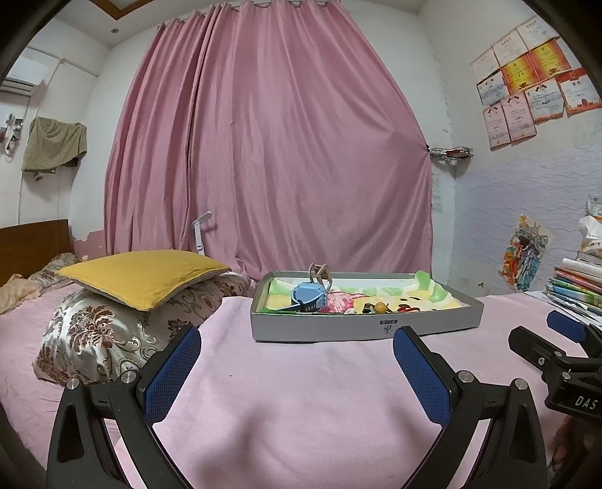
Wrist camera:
| the pink curtain at 271,150 distance from viewpoint (centimetres) | 134 |
| spatial distance the patterned pillow at 113,331 to the orange bead at 380,307 (centimetres) | 54 |
| lens-to-orange bead at 380,307 distance (centimetres) | 32 |
